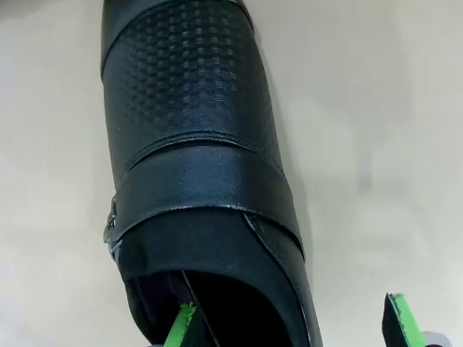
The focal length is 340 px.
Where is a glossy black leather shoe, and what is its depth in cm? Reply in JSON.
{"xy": [204, 209], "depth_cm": 9.6}
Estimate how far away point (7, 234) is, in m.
0.225
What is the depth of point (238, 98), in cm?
11.9
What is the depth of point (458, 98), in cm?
15.2
